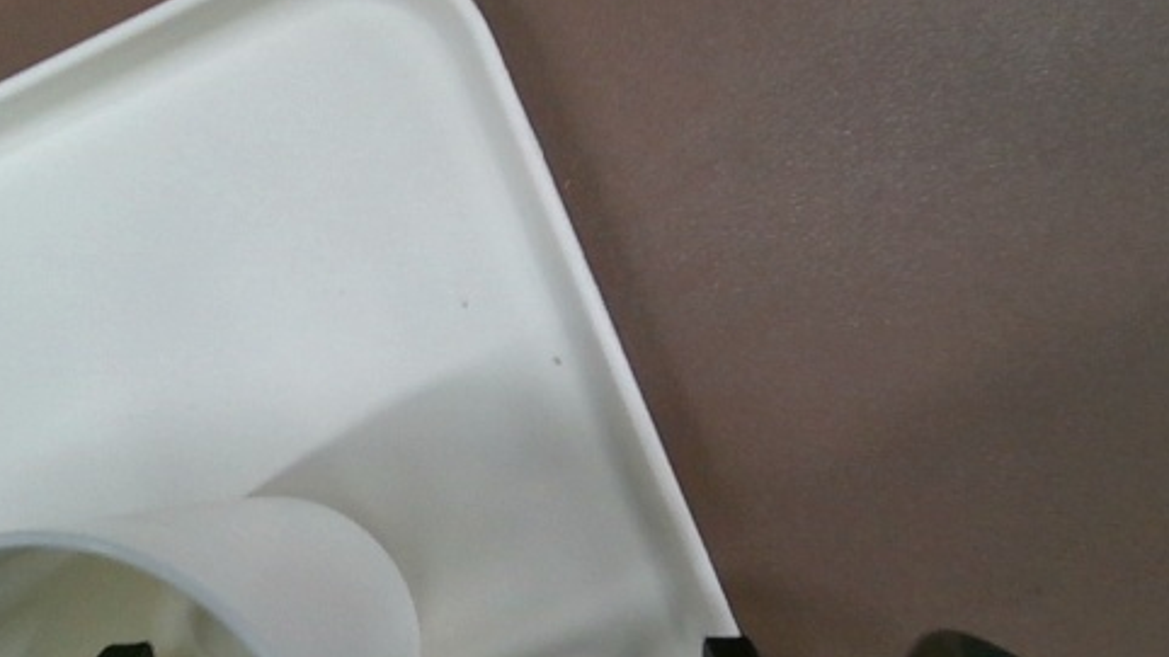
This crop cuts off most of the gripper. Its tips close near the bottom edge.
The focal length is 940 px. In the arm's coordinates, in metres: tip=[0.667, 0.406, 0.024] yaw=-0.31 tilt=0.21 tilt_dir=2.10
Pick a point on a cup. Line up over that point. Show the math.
Cup: pixel (272, 612)
Where the gripper would land: (453, 617)
Error right in the picture ≈ -0.017 m
Error up in the picture ≈ 0.016 m
Picture right, in the arm's axes = (cos(yaw), sin(yaw)) = (cos(-0.31), sin(-0.31)) = (0.952, -0.305)
Picture up, in the arm's axes = (-sin(yaw), cos(yaw)) = (0.305, 0.952)
Move = error right × picture right + error up × picture up = -0.017 × (0.952, -0.305) + 0.016 × (0.305, 0.952) = (-0.011, 0.020) m
New position = tip + move = (0.667, 0.406) + (-0.011, 0.020) = (0.656, 0.426) m
Distance to move = √((-0.011)² + 0.020²) = 0.023 m
Lined up already (within 0.02 m)? 0.023 ≥ 0.02, so no
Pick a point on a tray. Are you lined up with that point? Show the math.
Tray: pixel (246, 248)
Where the gripper would land: (453, 617)
Error right in the picture ≈ -0.042 m
Error up in the picture ≈ 0.075 m
Picture right, in the arm's axes = (cos(yaw), sin(yaw)) = (cos(-0.31), sin(-0.31)) = (0.952, -0.305)
Picture up, in the arm's axes = (-sin(yaw), cos(yaw)) = (0.305, 0.952)
Move = error right × picture right + error up × picture up = -0.042 × (0.952, -0.305) + 0.075 × (0.305, 0.952) = (-0.017, 0.084) m
New position = tip + move = (0.667, 0.406) + (-0.017, 0.084) = (0.650, 0.490) m
Distance to move = √((-0.017)² + 0.084²) = 0.086 m
Lined up (within 0.02 m)? 0.086 ≥ 0.02, so no
